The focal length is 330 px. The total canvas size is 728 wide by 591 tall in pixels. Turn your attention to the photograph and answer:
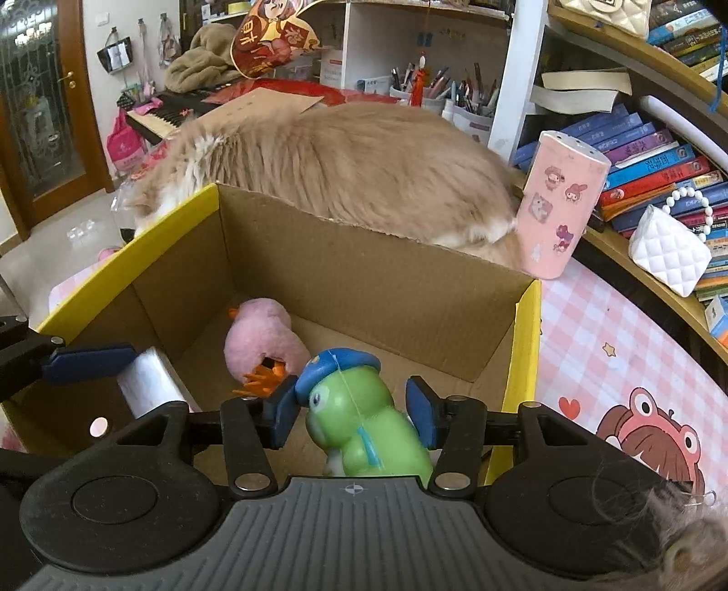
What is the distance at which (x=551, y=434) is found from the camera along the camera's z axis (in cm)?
7.3

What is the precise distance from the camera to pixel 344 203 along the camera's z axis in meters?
0.343

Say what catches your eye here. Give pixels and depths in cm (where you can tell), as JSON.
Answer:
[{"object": "big tan cat", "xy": [346, 164], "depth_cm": 34.7}, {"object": "green frog toy", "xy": [364, 428], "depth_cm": 10.7}, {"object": "pink sticker-covered container", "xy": [562, 205], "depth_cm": 29.7}, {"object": "white quilted purse", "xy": [669, 246]}, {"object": "chick", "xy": [264, 341], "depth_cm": 21.7}, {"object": "box", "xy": [364, 282], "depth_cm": 23.4}]

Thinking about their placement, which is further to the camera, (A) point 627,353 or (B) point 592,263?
(B) point 592,263

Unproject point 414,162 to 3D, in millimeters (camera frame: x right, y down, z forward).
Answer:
(69, -153, 346)

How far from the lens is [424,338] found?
24.7 centimetres

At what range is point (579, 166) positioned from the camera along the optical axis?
0.863 ft

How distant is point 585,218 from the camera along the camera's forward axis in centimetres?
30.1

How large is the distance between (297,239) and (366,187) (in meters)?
0.145

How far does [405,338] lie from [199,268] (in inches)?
6.67

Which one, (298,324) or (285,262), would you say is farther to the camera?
(298,324)

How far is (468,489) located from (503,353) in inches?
6.14

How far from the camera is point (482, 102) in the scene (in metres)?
0.568

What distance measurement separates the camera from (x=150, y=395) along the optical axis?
0.135 m

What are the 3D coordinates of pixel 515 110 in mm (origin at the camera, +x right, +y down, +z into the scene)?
(224, -262, 372)

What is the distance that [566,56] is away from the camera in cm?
33.8

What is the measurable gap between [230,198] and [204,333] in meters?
0.119

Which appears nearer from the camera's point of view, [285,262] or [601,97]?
[285,262]
